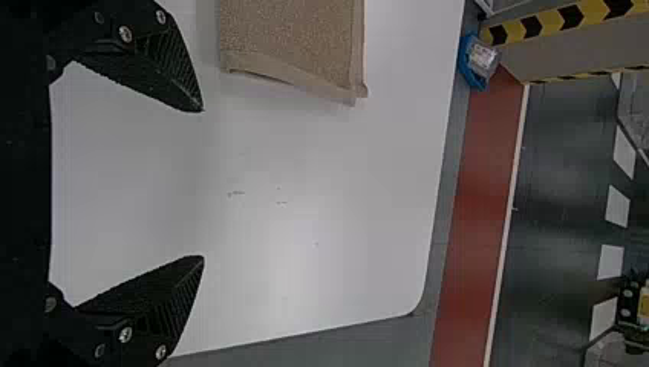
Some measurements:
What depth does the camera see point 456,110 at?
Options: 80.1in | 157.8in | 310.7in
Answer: 80.1in
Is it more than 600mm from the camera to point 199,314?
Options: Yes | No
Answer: No
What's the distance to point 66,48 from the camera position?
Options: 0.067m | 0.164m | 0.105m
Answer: 0.105m
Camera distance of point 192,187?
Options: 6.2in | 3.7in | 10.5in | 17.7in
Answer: 10.5in
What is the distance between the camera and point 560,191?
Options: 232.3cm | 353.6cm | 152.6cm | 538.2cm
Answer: 353.6cm
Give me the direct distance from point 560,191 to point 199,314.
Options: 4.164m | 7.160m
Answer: 4.164m
